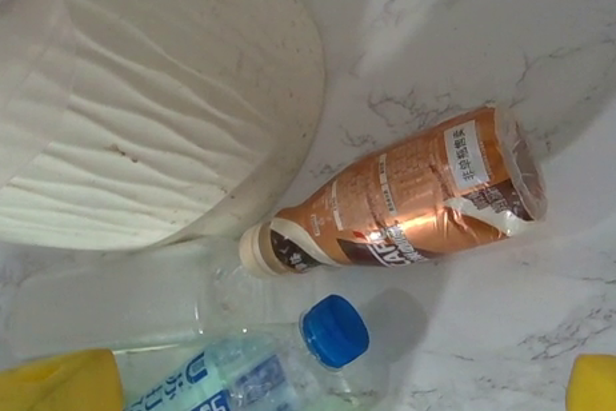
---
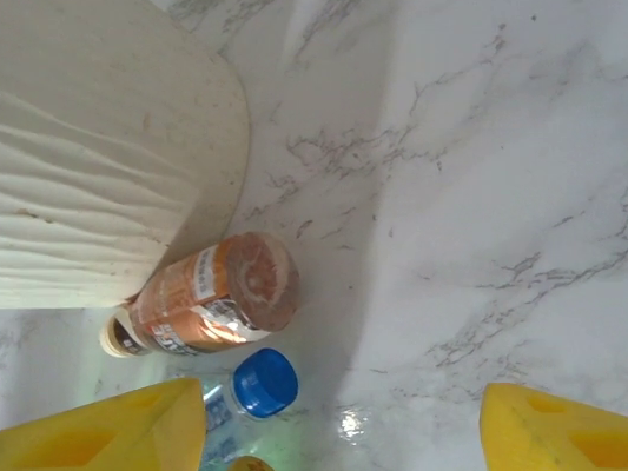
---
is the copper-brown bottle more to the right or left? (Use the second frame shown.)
left
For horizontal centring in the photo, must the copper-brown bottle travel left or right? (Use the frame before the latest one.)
left
